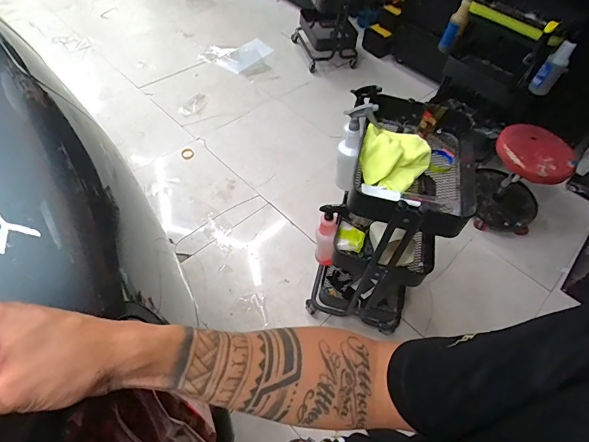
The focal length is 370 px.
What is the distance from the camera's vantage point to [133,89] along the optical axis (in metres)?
2.452

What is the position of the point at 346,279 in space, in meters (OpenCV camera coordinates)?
(0.207, 0.229, 1.469)

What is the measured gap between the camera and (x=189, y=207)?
190.5 centimetres

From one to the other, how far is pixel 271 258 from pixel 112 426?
1426 mm

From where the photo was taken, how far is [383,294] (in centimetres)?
143.8

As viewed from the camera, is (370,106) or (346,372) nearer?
(346,372)

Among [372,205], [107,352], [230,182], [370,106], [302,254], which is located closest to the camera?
[107,352]

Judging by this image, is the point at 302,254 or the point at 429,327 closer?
the point at 429,327

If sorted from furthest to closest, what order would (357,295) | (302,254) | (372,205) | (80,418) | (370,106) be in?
1. (302,254)
2. (357,295)
3. (370,106)
4. (372,205)
5. (80,418)

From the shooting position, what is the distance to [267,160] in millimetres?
2039

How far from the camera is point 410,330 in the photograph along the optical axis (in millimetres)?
1556

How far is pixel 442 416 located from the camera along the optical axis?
25.0 cm

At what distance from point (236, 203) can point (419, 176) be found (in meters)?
1.051

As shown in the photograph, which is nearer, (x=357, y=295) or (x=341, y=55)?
(x=357, y=295)

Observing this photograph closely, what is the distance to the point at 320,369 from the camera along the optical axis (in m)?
0.295

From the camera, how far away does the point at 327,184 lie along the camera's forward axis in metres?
2.008

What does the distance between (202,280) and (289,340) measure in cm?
142.6

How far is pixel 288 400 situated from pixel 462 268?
1.675 metres

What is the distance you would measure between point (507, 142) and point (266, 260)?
1.174 meters

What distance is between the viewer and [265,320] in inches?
59.40

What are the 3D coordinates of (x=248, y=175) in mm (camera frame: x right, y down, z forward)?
(-261, -259, 2112)

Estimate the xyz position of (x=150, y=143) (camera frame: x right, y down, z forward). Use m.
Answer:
(-0.790, -0.424, 2.046)

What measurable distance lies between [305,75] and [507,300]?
1938 millimetres
